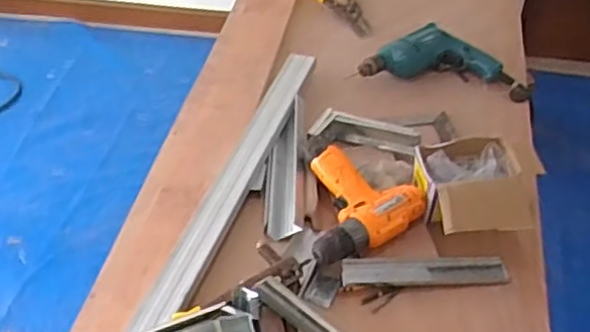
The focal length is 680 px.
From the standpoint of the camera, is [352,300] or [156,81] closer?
[352,300]

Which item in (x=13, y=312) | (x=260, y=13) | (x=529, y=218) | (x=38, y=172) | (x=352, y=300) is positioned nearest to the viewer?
(x=352, y=300)

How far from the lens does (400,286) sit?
91.0 centimetres

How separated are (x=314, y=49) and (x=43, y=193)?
113.4cm

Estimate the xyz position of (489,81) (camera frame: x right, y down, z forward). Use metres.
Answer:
(0.368, -0.160, 1.296)

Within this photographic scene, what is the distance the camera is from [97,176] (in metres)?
2.118

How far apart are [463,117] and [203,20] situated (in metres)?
1.597

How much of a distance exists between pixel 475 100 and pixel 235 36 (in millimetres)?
482

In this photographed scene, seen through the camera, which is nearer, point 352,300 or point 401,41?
point 352,300

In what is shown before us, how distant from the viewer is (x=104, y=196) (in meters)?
2.042

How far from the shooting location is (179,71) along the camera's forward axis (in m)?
2.499

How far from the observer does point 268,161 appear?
3.576 ft

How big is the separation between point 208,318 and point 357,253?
239mm

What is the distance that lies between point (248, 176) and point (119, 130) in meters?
1.339

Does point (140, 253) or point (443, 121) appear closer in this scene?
point (140, 253)

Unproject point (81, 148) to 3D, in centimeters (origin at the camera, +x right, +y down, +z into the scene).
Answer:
(-68.9, -5.4, 222.5)

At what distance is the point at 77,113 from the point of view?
7.787 ft

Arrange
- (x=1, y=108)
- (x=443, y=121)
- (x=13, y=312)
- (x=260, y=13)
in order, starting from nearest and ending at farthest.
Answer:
1. (x=443, y=121)
2. (x=260, y=13)
3. (x=13, y=312)
4. (x=1, y=108)

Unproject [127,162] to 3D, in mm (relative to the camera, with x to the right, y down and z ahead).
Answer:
(-520, -8, 2139)

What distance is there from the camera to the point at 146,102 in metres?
2.371

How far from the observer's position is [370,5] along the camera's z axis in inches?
59.20

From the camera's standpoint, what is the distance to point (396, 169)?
3.498 feet

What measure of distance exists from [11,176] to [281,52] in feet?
3.929
